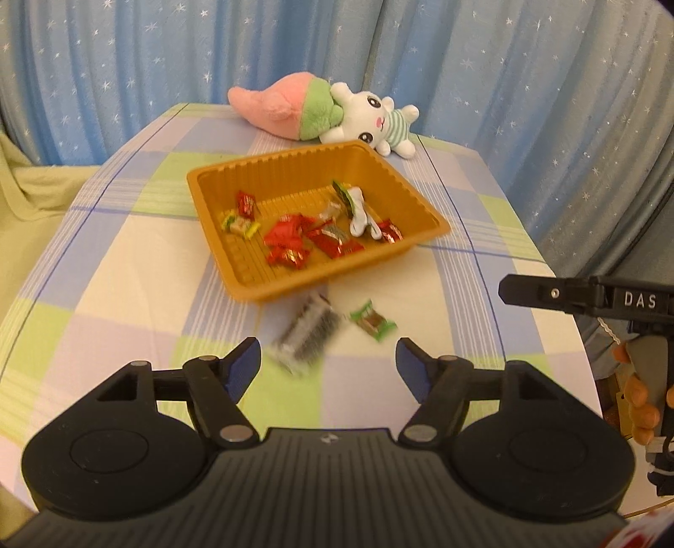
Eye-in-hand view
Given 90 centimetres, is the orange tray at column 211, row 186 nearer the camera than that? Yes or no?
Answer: yes
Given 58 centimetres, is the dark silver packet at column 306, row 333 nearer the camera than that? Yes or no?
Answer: yes
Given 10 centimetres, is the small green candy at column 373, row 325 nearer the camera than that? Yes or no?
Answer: no
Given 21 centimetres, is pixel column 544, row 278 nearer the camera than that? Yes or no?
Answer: yes
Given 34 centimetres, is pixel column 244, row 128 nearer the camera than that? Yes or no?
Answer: no
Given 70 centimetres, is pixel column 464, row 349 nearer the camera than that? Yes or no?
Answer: yes
